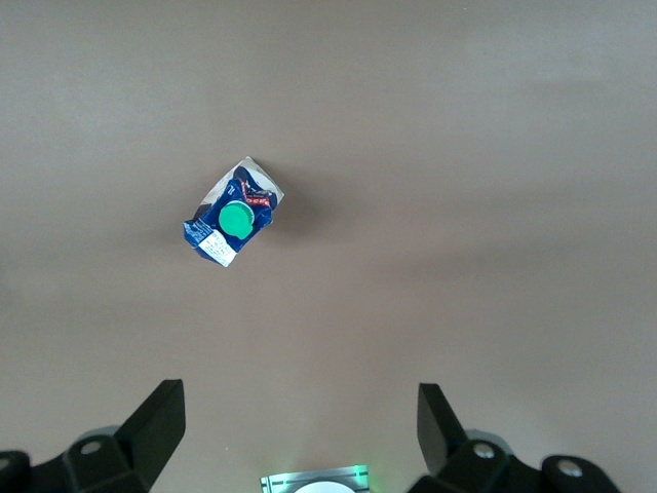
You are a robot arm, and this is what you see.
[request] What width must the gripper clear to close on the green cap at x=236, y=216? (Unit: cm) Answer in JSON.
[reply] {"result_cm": 3.3}
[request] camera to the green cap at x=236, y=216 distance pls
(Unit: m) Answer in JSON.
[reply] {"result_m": 0.387}
